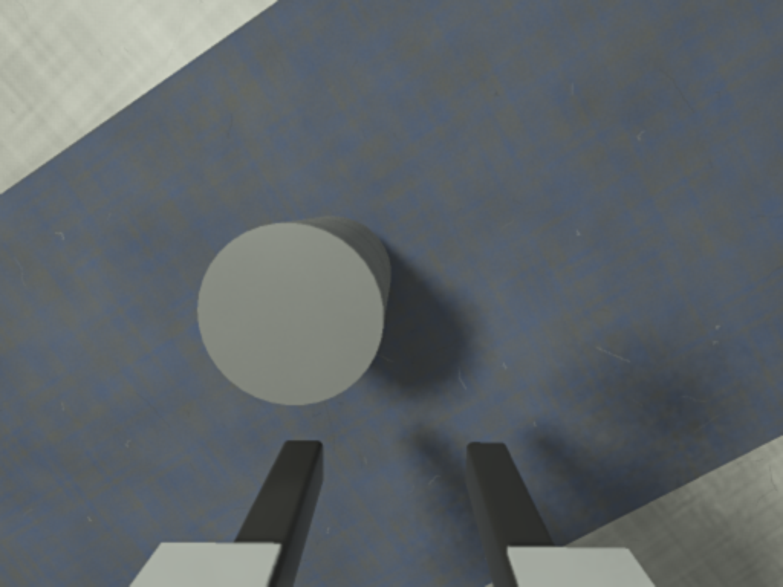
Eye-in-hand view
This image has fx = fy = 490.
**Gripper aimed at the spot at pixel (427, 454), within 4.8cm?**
Yes

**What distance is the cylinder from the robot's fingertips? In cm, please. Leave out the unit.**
4.7

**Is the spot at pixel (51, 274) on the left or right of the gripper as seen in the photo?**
left

